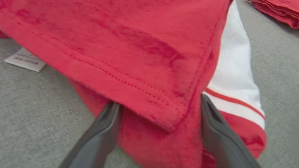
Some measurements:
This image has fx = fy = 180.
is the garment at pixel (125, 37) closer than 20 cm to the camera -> yes
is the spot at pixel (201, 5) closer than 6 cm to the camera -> no
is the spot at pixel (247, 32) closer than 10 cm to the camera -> no
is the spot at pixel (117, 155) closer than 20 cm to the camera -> yes
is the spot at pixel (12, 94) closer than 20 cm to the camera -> yes
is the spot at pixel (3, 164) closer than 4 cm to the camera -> no
